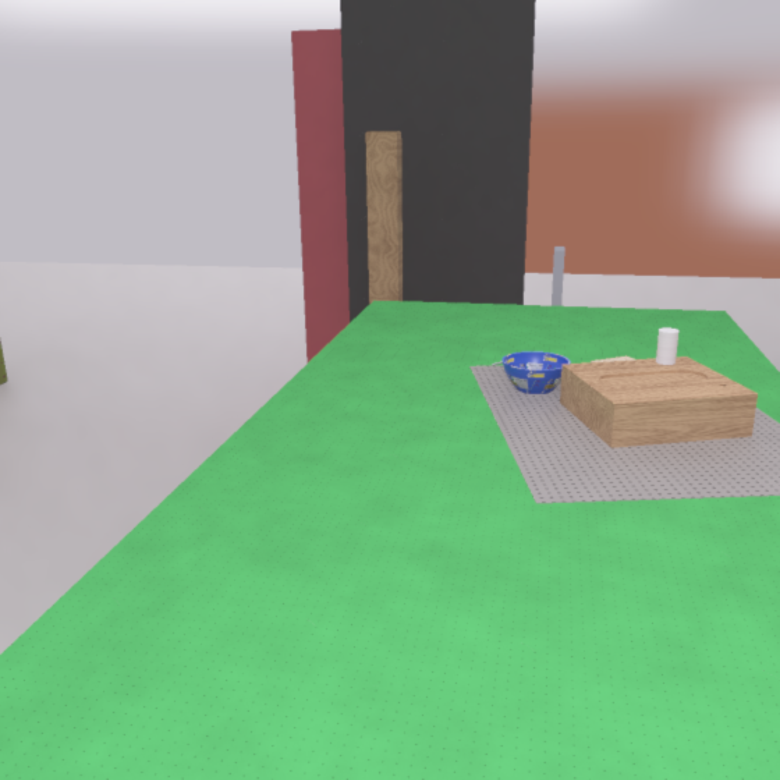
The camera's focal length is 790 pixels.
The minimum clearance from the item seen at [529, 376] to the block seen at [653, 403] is 1.9 cm.
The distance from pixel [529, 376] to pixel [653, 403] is 20.8 cm.
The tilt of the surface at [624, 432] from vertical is 0°.
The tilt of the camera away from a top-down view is 72°.
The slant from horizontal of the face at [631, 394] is 0°.
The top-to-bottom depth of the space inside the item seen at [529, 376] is 3.6 cm.
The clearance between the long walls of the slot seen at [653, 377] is 5.2 cm.
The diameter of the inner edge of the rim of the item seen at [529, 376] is 9.0 cm.
